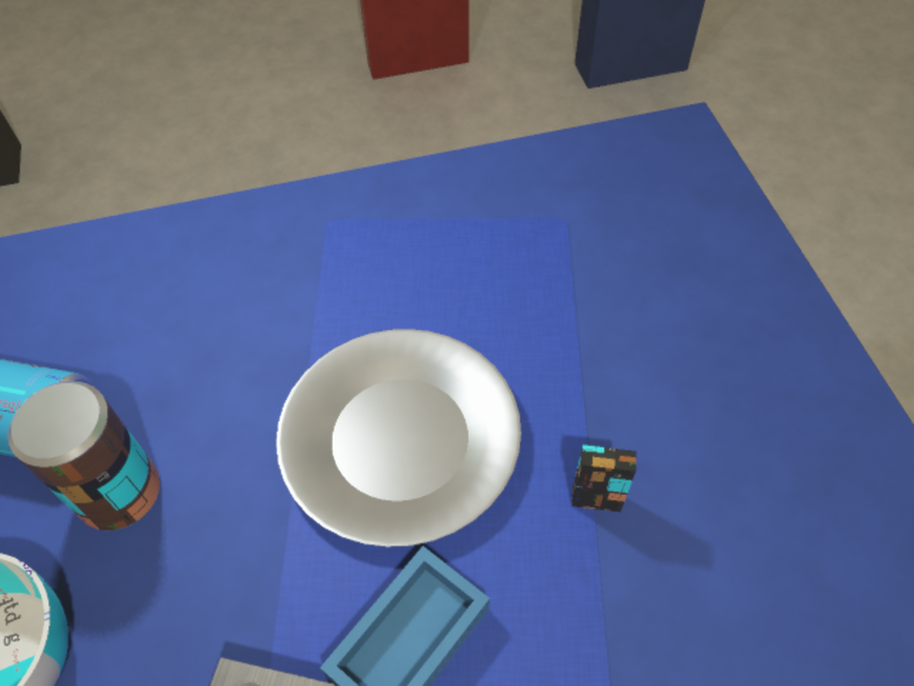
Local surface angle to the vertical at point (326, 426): 68 deg
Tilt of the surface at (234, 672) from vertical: 89 deg
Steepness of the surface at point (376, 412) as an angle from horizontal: 0 deg
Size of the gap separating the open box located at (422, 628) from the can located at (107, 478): 19.4 cm
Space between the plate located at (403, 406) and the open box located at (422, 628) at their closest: 0.6 cm
